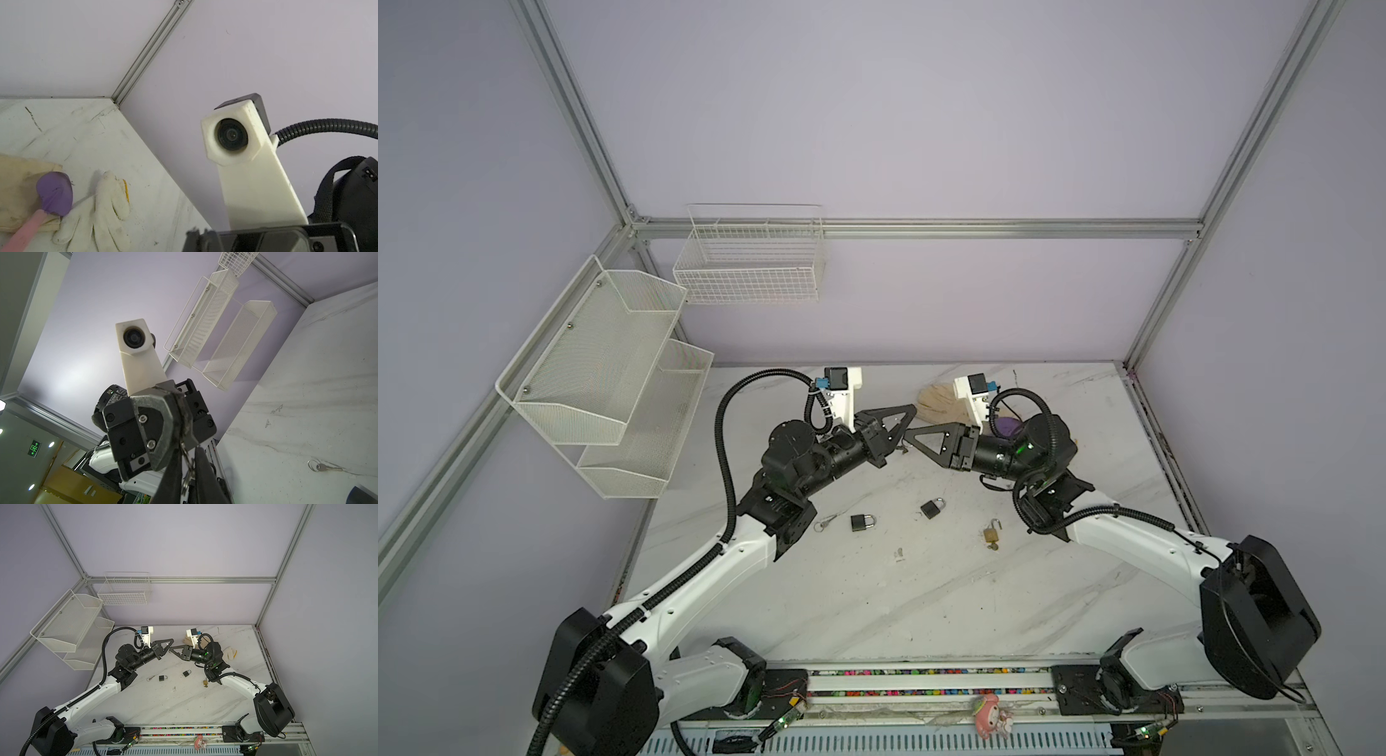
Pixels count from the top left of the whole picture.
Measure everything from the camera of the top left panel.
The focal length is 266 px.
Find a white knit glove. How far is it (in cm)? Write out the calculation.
Pixel: (99, 223)
Endpoints: (77, 202), (129, 249)
Apparent span = sqrt((129 - 77)**2 + (249 - 202)**2) = 70 px
True span ~ 12.4 cm
Distance from the camera = focal length * true span / apparent span = 266 * 12.4 / 70 = 47.1 cm
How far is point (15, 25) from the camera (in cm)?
49.2
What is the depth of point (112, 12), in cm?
63.8
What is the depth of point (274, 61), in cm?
71.1
